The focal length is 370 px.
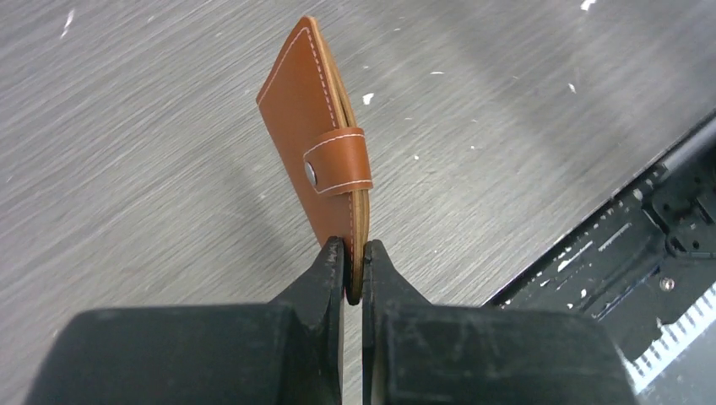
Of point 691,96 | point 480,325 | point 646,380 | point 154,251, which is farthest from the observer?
point 691,96

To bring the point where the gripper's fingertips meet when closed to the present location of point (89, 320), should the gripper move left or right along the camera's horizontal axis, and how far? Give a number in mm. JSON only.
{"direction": "left", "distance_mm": 23}

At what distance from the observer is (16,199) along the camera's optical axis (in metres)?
0.264

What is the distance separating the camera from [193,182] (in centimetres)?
27.9

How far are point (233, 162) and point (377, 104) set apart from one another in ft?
0.411

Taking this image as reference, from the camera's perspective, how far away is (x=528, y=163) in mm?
310

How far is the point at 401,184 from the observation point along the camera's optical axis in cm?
29.6

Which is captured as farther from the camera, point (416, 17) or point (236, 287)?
point (416, 17)

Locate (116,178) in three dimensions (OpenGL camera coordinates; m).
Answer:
(-0.182, 0.020, -0.273)

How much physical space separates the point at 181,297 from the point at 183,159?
104 millimetres

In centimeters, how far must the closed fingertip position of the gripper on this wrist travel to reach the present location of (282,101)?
6.6

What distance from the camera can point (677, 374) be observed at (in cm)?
30.1

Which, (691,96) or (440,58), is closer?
(440,58)

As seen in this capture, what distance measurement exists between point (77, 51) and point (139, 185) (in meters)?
0.117

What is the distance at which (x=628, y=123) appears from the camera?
0.325 meters

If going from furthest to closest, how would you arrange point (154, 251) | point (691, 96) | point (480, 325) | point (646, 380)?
1. point (691, 96)
2. point (646, 380)
3. point (154, 251)
4. point (480, 325)

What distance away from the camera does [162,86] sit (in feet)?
0.932

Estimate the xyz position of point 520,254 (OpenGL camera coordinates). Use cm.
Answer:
(13.5, -4.1, -30.1)

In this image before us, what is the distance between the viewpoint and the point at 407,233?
0.293 m

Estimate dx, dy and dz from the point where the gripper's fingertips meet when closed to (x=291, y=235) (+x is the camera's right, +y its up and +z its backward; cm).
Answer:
(-4.9, -0.6, -13.3)

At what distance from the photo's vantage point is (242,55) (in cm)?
29.4

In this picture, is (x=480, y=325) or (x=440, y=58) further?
(x=440, y=58)

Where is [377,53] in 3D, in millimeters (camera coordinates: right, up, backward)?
(17, 128, -306)

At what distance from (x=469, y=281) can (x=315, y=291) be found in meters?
0.231

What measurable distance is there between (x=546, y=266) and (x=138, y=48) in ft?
1.230

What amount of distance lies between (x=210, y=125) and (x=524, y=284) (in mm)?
283

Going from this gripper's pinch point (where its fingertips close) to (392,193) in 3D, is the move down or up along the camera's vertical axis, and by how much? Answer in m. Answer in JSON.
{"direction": "up", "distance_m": 0.027}
